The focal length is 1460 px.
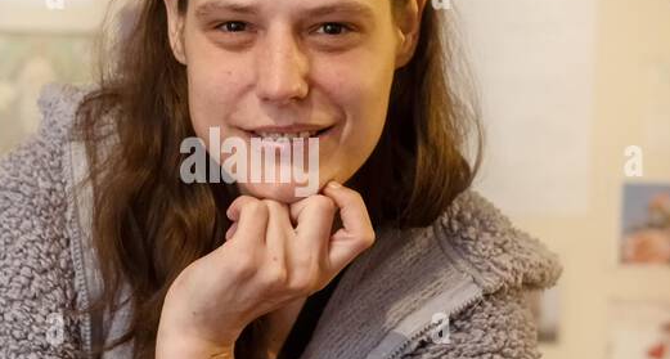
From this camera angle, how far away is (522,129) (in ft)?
6.38

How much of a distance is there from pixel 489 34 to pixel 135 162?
2.87ft

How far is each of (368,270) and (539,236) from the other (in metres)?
0.84

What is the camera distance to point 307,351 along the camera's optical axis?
114cm

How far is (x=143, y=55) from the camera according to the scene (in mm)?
1213

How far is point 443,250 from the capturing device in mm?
1164

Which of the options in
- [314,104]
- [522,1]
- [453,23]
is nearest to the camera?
[314,104]

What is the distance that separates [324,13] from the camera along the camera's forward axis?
1.08 meters

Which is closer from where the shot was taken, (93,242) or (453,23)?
(93,242)

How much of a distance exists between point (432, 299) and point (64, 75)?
0.85 metres

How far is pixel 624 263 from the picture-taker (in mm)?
1971

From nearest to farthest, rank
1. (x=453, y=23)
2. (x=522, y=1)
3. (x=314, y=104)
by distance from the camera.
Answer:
(x=314, y=104)
(x=453, y=23)
(x=522, y=1)

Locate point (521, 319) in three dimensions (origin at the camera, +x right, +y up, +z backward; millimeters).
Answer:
(145, -109, -1147)

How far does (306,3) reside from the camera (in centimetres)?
107

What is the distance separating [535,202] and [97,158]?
3.02 feet

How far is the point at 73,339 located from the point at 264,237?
18cm

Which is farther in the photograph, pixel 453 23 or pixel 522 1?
pixel 522 1

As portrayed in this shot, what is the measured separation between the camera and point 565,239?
1961mm

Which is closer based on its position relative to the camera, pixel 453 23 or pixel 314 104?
pixel 314 104

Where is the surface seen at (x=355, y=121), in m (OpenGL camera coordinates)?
(0.02, 0.04, -1.11)

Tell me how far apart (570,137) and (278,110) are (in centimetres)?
95

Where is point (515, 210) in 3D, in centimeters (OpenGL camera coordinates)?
(24, -4, -196)

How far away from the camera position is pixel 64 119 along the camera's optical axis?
118cm
